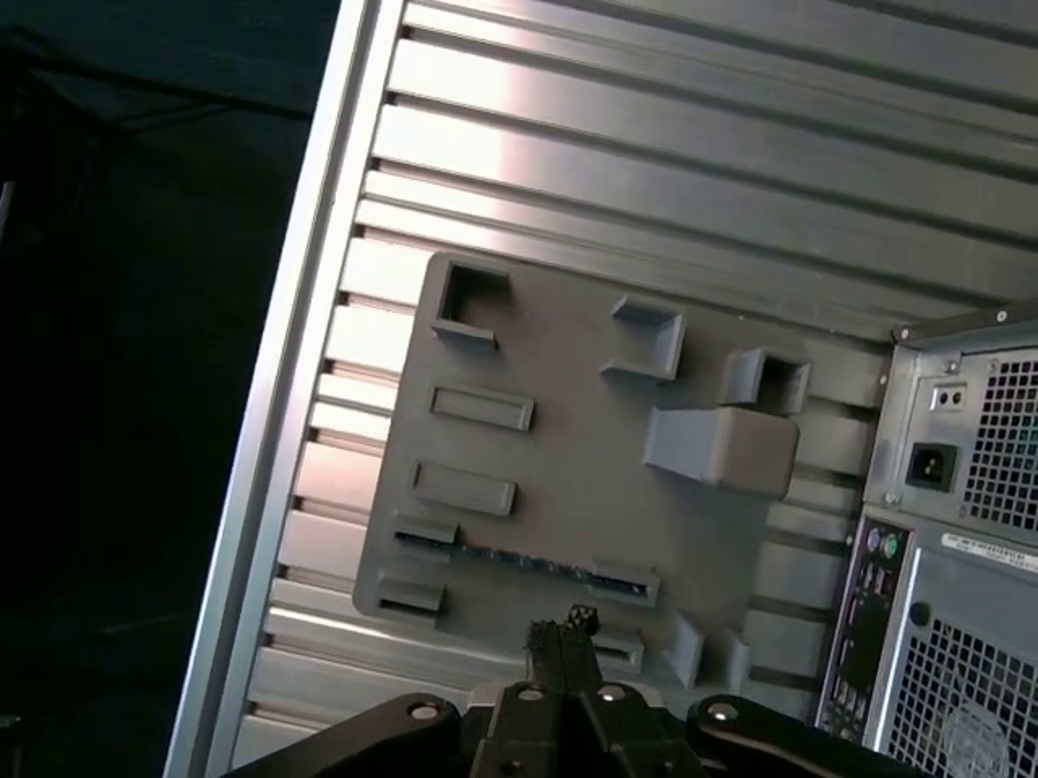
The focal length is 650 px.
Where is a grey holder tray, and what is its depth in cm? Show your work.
Location: (524, 506)
Edges: (391, 430), (765, 514)
Apparent size = √((765 − 391)² + (514 − 430)²) = 383 px
Physical size ≈ 21.5 cm
Depth = focal length × physical size ÷ apparent size = 650 × 21.5 ÷ 383 = 36.5 cm
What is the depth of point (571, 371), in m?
0.359
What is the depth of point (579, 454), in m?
0.358
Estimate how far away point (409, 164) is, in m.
0.369
